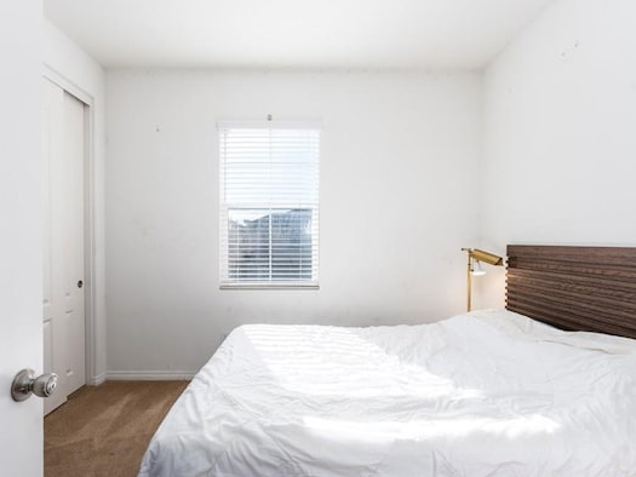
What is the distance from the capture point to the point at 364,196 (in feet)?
11.4

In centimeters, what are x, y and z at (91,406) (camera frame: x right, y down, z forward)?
(-162, 120, 283)

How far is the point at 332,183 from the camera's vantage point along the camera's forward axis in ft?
11.3

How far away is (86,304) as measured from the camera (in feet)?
10.5

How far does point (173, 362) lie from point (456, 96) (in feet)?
10.8

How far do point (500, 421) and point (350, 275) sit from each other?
2.13m

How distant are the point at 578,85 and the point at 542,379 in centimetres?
168

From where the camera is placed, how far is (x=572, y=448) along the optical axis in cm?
129

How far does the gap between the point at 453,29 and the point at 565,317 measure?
79.0 inches

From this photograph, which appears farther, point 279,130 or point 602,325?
point 279,130

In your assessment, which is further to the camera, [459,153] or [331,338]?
[459,153]

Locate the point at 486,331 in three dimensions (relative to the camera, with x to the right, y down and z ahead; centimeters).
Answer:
(92, 51, 226)

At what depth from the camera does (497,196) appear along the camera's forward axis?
3238 mm

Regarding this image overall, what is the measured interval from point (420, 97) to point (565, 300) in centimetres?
200

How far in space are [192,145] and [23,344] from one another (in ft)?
9.49

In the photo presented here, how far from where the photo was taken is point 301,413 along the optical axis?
4.81 feet

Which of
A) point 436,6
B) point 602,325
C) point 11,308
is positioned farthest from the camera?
point 436,6

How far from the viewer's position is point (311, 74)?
3442mm

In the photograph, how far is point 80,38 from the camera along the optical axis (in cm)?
286

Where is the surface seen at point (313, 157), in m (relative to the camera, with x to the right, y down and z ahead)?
(-0.04, -0.69, 3.48)

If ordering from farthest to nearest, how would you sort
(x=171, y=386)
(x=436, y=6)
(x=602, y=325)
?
(x=171, y=386)
(x=436, y=6)
(x=602, y=325)

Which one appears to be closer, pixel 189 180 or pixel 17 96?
pixel 17 96

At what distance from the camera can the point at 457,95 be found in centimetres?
351
